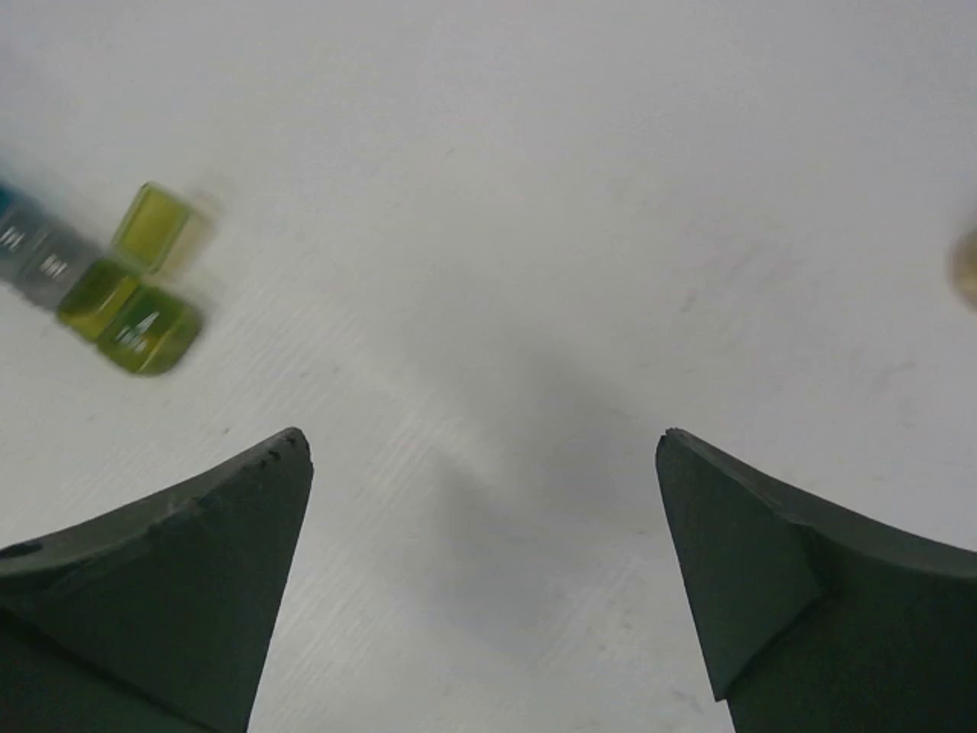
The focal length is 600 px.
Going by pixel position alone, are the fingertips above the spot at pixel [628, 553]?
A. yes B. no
A.
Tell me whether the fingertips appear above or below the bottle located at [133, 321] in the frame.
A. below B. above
A.
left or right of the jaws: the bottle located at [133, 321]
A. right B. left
B.
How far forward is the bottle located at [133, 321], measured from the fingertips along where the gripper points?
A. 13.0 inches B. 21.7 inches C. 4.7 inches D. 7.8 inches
C.
